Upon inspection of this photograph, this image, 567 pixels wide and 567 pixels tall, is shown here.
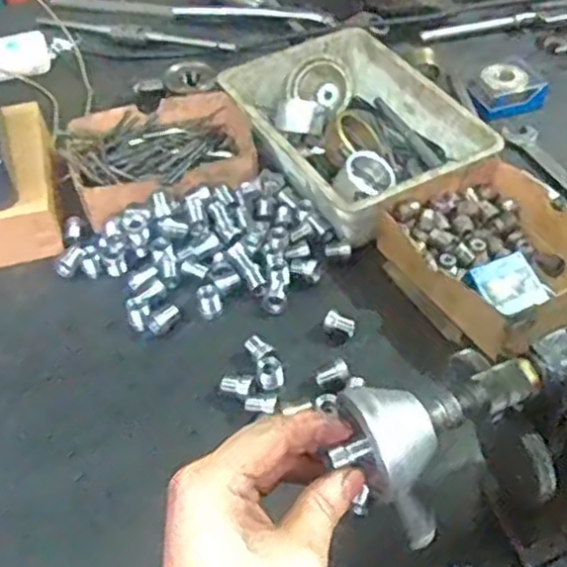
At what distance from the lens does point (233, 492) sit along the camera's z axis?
28.1 centimetres

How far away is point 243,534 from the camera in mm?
276

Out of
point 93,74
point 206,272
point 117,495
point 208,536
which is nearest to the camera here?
point 208,536

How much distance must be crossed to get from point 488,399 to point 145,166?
46.4 centimetres

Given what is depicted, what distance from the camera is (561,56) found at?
0.867 metres

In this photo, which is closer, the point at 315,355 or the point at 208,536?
the point at 208,536

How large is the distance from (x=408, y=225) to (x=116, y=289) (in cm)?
26.0

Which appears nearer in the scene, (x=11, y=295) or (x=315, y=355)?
(x=315, y=355)

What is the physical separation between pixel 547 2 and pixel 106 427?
0.773 meters

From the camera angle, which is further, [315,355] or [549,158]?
[549,158]

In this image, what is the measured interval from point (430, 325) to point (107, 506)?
0.287m

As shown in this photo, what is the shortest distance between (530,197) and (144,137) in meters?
0.374

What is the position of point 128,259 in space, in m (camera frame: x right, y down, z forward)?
(-0.139, -0.021, 0.647)

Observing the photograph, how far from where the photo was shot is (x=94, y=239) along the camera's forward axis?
660 millimetres

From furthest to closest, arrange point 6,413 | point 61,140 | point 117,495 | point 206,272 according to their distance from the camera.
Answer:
point 61,140, point 206,272, point 6,413, point 117,495

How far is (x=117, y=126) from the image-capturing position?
722 mm

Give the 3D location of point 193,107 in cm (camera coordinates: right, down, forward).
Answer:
(-9.4, -18.3, 75.0)

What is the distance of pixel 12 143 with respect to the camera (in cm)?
69.0

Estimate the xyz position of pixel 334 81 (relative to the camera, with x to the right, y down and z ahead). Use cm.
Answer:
(5.5, -21.6, 77.0)

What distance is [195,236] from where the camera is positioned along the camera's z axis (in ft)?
2.111

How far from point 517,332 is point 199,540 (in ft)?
1.076

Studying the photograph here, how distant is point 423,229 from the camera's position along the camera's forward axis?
2.036ft

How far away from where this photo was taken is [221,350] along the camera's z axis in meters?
0.577
